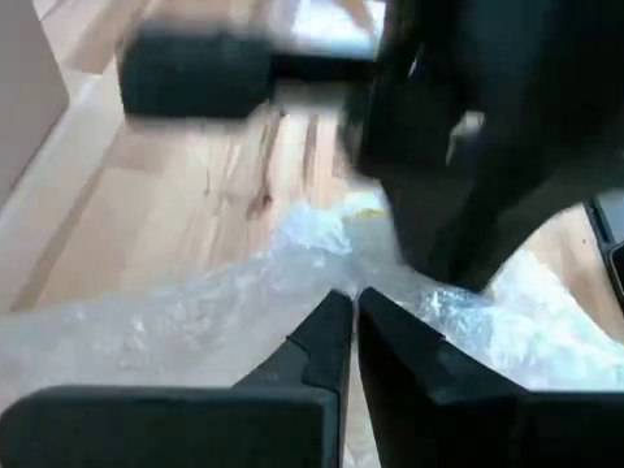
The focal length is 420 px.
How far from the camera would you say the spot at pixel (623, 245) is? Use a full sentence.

The z-distance from the camera to the spot at pixel (623, 245) is 0.320 m.

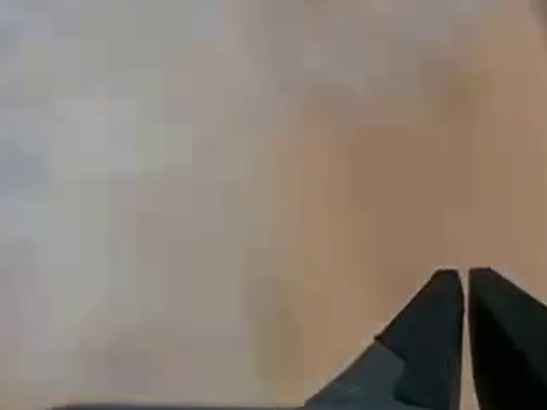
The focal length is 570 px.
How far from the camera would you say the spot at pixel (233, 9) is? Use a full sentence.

The z-distance from the camera to the spot at pixel (233, 9) is 0.199 m.

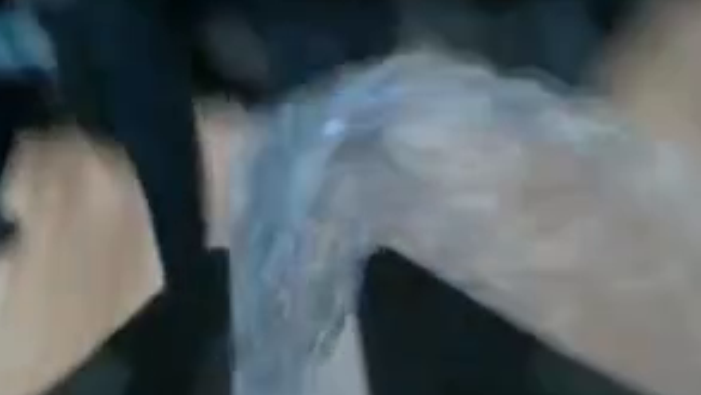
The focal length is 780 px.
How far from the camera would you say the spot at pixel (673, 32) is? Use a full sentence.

The z-distance from the camera to the spot at pixel (673, 32) is 0.466 m.

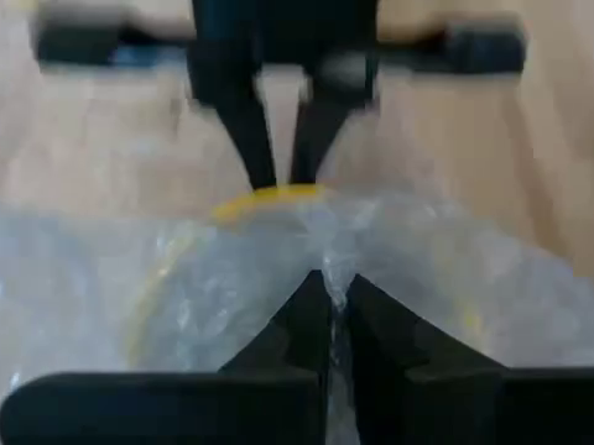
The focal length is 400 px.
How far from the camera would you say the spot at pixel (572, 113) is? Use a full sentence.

The z-distance from the camera to the spot at pixel (572, 113) is 0.298 m.

